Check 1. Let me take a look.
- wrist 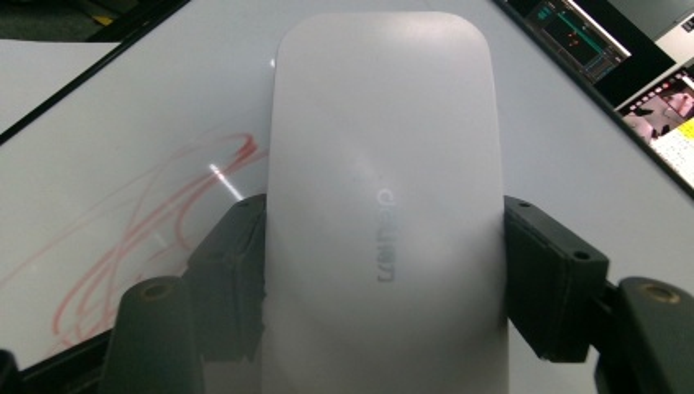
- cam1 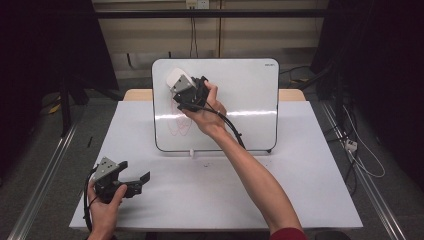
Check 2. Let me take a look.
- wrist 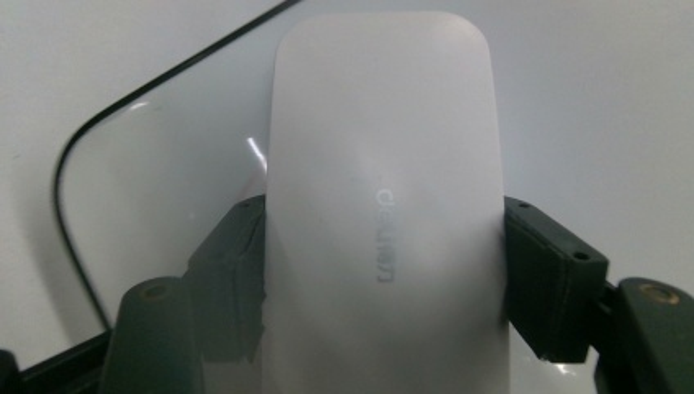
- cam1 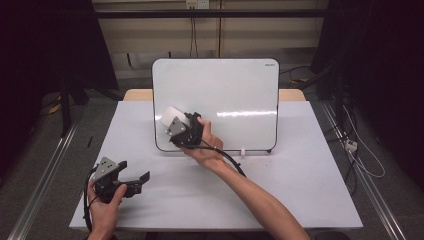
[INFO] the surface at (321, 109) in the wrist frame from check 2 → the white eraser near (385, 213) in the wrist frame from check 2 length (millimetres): 32
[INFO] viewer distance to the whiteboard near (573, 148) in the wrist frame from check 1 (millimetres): 131
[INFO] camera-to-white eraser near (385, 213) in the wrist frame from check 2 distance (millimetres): 87
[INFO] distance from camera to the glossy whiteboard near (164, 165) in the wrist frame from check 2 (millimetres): 125
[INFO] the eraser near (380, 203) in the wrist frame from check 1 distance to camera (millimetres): 87
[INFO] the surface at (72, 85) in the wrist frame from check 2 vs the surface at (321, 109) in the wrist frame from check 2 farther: surface at (72, 85) in the wrist frame from check 2
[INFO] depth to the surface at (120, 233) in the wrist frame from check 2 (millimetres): 122
